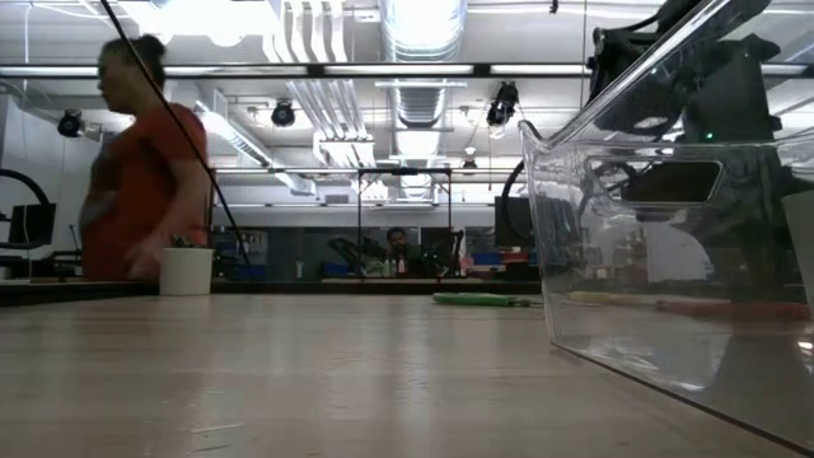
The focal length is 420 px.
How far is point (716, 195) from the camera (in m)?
0.27
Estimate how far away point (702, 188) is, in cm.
27.4
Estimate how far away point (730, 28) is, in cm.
34.1
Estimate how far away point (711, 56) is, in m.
0.33
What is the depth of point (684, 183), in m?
0.28
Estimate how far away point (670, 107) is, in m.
0.33
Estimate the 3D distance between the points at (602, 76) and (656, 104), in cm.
4.9
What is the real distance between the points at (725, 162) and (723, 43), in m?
0.10
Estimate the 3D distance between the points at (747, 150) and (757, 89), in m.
0.05
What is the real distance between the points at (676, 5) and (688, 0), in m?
0.01
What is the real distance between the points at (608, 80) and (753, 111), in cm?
10.4
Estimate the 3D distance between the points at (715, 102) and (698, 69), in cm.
3.2
